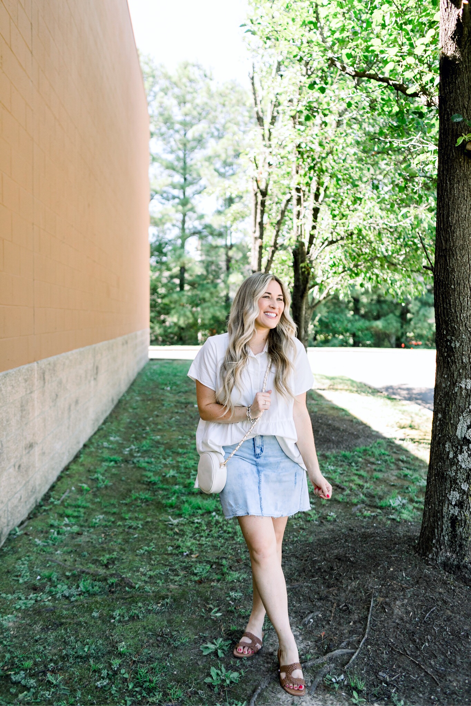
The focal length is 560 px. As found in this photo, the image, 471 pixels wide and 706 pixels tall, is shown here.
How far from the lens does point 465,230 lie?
324cm

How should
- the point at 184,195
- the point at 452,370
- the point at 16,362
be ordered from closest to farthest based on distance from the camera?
the point at 452,370 → the point at 16,362 → the point at 184,195

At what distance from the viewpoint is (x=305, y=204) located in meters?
8.59

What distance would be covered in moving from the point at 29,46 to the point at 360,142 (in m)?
4.68

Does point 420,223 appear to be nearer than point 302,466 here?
No

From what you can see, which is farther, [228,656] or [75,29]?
[75,29]

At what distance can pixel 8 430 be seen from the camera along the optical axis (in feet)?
12.7

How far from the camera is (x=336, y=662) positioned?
270 centimetres

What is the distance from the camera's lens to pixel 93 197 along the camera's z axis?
7.38m

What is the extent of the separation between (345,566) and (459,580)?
2.14 ft

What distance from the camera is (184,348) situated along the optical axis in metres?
27.1

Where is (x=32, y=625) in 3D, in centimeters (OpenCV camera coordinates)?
(-109, 146, 299)

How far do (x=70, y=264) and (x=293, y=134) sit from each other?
3125 mm

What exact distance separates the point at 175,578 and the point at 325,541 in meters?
1.09

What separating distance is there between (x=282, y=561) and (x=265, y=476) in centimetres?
145

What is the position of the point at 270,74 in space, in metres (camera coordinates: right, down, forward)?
(0.60, -4.76, 9.54)

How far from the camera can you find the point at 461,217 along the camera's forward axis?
325 cm

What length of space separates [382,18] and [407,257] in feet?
13.5

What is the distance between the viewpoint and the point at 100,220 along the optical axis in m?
8.04

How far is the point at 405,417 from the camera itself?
9.37 metres

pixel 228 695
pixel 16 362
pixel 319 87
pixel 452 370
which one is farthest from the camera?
pixel 319 87

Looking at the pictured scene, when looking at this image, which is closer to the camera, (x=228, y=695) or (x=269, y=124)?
(x=228, y=695)

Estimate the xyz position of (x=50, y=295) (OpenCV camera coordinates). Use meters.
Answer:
(-1.69, -0.52, 5.08)
